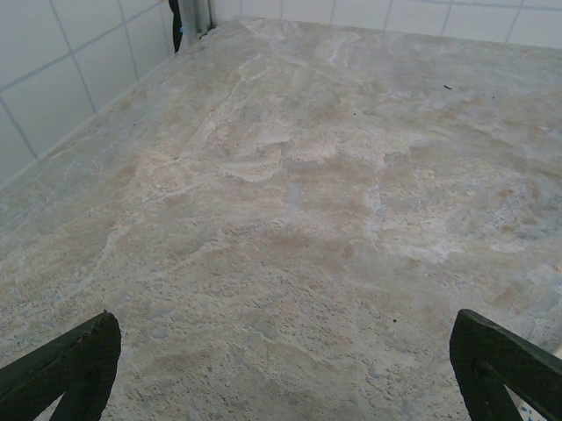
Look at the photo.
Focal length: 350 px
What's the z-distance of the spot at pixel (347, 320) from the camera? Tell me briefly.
Approximately 15.5 cm.
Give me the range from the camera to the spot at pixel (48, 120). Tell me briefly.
Close to 30.2 cm.
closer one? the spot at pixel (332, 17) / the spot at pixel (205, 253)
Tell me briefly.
The spot at pixel (205, 253), it seems.
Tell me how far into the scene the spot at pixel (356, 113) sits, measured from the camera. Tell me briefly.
28.8 cm.
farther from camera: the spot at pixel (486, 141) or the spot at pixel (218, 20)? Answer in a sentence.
The spot at pixel (218, 20) is further.
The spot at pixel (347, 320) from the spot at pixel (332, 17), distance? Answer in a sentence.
It comes to 44.5 cm.
